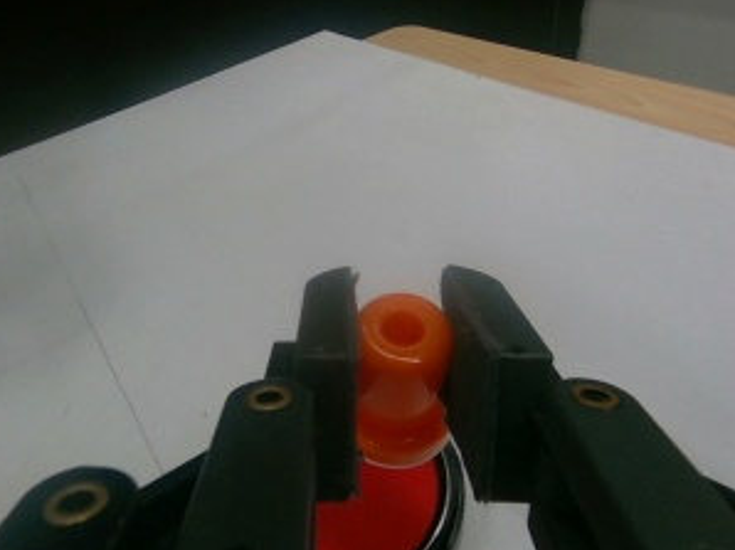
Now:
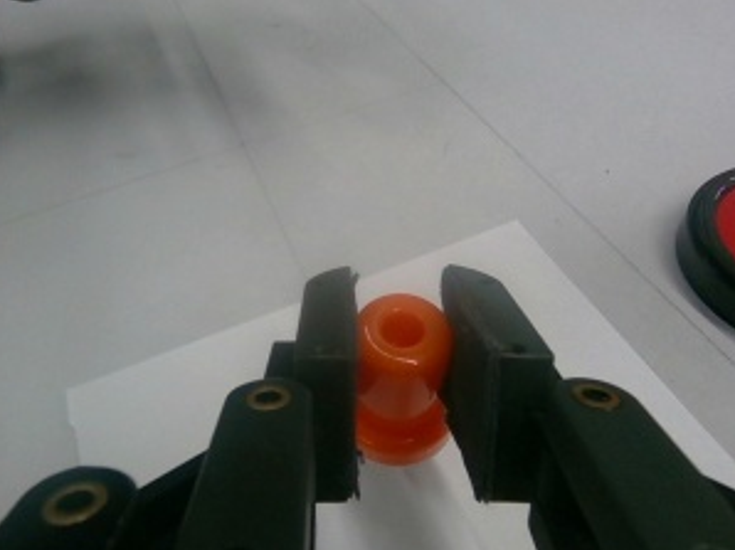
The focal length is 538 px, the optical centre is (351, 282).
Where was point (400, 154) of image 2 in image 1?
[19, 426]
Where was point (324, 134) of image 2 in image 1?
out of view
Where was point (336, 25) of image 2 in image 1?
[13, 271]
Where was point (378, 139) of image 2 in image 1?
[4, 410]
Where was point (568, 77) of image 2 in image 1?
[204, 301]
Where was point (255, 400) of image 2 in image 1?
on the gripper
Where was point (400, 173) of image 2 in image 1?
[9, 453]
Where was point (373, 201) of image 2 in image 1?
out of view
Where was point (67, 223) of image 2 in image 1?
out of view
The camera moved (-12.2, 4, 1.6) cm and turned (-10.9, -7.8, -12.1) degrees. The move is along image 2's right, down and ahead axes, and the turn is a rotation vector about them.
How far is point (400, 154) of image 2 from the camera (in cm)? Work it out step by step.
Same point in image 1: (19, 426)
Lens distortion: small
Corrected for the turn = (19, 426) rotated by (10.9, 7.8, 12.1) degrees = (108, 256)
Parallax in x = 108 - 400 = -292 px
Pixels from centre = 108 - 351 = -243 px
Depth = (focal length · move right - pixels from centre · move ahead) / parallax = (538 · (-12.2) - (-243) · 1.6) / (-292) = (-6563.6 - (-388.8)) / (-292) = -6174.8 / (-292) = 21.1 cm
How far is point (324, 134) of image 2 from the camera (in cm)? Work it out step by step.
Same point in image 1: out of view, so can't triangulate
Estimated depth ≈ 22.2 cm
